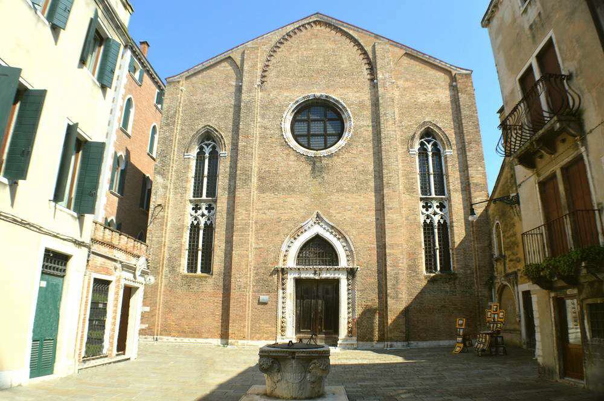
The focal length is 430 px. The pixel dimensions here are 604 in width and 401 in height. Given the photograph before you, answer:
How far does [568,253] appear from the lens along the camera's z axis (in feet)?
26.7

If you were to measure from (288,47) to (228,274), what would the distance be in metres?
11.0

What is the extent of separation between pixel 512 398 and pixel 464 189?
1171 centimetres

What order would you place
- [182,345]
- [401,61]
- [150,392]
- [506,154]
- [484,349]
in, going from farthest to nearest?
[401,61] → [182,345] → [484,349] → [506,154] → [150,392]

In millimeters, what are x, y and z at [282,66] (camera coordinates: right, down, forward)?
(-896, -6299, 20281)

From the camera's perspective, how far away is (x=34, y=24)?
27.7ft

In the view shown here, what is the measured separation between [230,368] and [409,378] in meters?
4.62

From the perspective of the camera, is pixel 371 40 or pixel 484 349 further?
pixel 371 40

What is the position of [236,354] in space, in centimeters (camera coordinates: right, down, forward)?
(-220, 519, 1448)

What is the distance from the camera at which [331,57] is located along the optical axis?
2028 cm

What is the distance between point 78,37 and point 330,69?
1223cm

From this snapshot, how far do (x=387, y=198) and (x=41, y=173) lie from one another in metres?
12.6

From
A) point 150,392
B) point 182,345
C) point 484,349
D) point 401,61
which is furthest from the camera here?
point 401,61

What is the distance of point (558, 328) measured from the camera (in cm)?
923

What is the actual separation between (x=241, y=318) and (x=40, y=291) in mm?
9063

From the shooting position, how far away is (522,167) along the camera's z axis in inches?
428

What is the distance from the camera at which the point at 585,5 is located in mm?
8477

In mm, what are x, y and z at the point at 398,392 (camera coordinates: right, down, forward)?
(1864, 3711, 8336)

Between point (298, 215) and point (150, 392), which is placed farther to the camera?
point (298, 215)

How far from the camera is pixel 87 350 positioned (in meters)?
10.7

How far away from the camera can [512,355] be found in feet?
44.0

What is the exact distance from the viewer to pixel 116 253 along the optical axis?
39.4 ft
